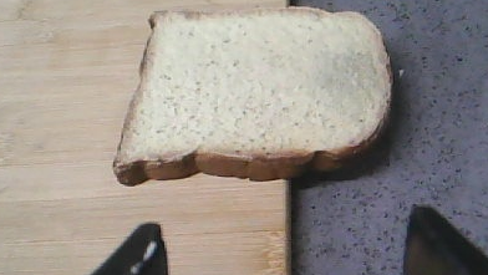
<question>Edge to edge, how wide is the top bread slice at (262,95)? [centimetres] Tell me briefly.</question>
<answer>For the top bread slice at (262,95), the width is 13.6 cm.</answer>
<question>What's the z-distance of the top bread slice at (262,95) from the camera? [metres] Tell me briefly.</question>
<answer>The range from the camera to the top bread slice at (262,95) is 0.321 m.</answer>
